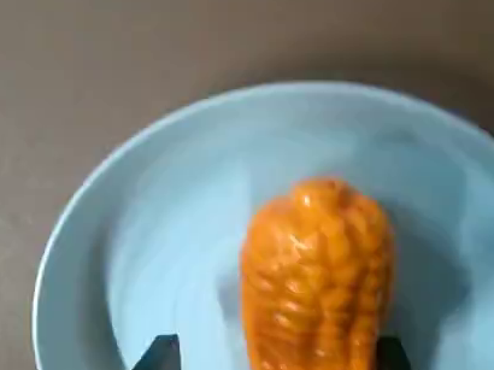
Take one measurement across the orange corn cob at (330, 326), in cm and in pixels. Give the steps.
Physical size ≈ 3.9 cm
Opposite edges: (242, 326), (381, 326)
Size in pixels = 381 - 242 = 139 px
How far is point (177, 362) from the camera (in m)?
0.144
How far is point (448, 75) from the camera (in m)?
0.147
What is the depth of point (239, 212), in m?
0.158
